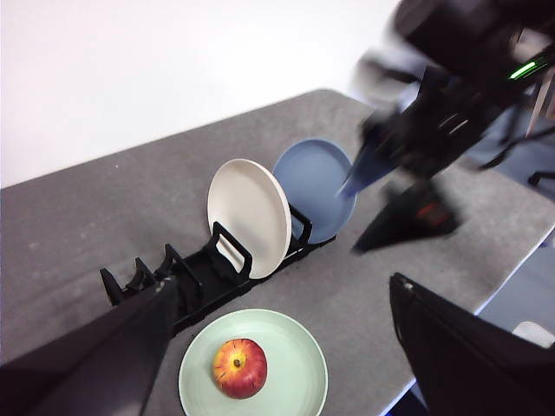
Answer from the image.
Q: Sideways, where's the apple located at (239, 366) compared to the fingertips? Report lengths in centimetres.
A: 5.6 cm left
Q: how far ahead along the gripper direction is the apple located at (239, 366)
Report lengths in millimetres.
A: 284 mm
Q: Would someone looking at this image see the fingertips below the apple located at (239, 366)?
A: no
